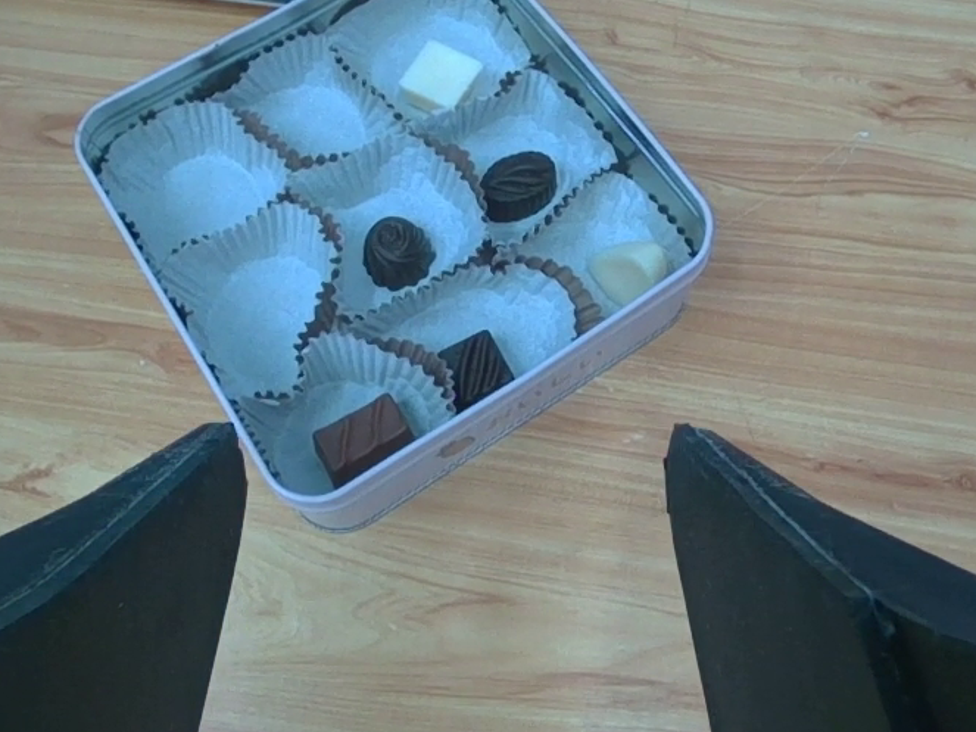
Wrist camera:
1. in the image, relative to the paper cups, is the tin seen at (523, 395) left or right?
Right
2. Moving 6 cm along the pointing direction, do the gripper's fingertips overshoot the tin seen at (523, 395)?
No
3. If the robot picked up the paper cups, which way would it have to carry it in the image to reach the tin seen at (523, 395), down or up?
Down
4. Advancing 40 cm: do the gripper fingertips stop short of the paper cups?
No
